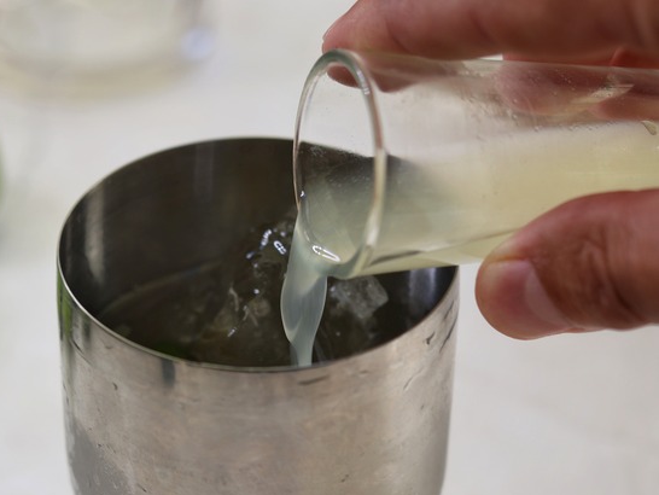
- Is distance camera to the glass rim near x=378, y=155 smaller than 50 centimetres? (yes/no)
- yes
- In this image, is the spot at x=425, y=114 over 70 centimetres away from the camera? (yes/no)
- no
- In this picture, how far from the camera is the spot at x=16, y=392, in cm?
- I'd say 55 centimetres.
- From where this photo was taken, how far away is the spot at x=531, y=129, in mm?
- Approximately 372 millimetres.
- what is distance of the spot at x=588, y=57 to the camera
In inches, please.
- Its depth is about 16 inches.
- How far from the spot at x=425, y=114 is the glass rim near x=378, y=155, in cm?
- That's roughly 2 centimetres.
